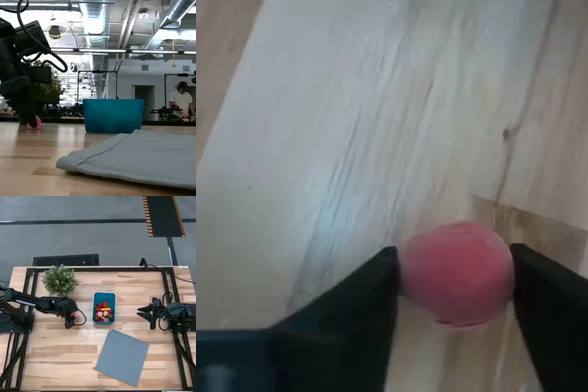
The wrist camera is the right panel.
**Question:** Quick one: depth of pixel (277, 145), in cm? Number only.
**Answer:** 12

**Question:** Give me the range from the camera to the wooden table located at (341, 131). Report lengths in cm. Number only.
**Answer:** 12

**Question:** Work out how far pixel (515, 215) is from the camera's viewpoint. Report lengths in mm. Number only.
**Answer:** 115

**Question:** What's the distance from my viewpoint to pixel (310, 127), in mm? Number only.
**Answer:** 122

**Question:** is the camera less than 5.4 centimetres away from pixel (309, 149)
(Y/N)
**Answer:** N.

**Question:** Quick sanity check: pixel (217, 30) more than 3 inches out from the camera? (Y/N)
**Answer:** Y.

